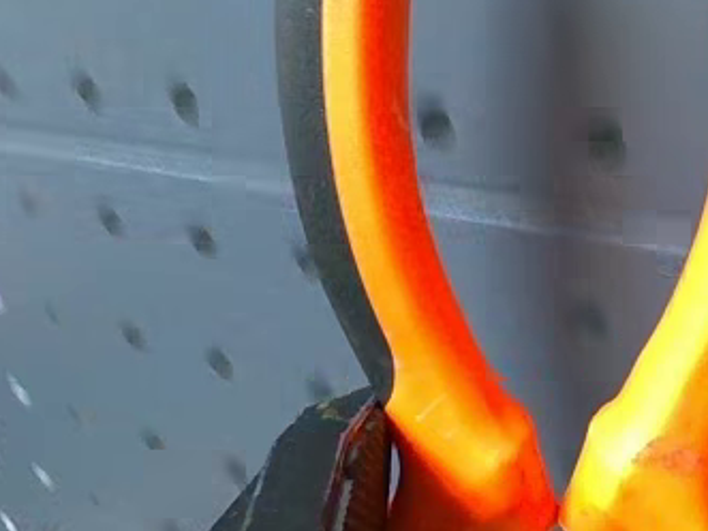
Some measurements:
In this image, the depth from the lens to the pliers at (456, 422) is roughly 0.08 meters.
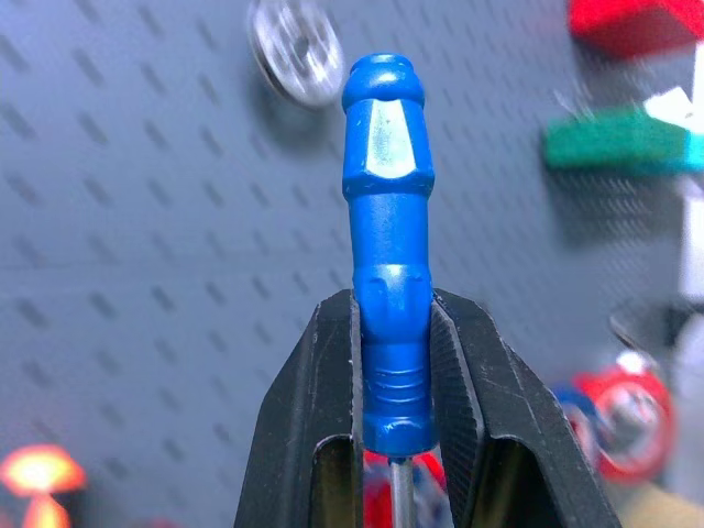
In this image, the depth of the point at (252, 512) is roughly 0.05 meters.
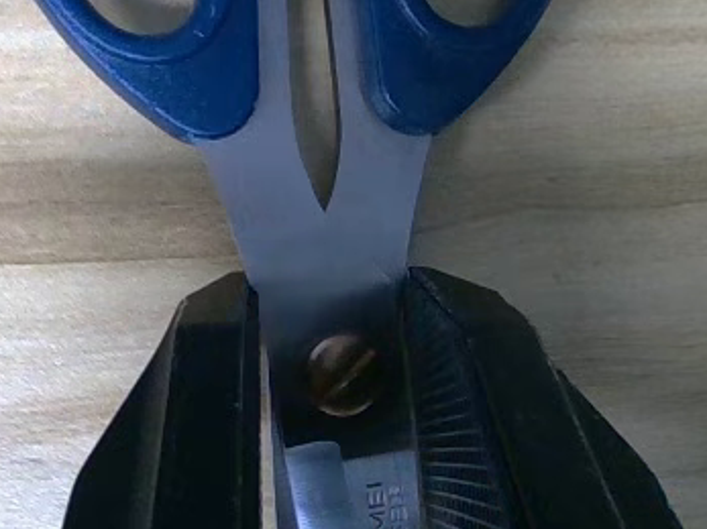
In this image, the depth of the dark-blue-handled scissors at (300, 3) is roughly 0.10 meters.
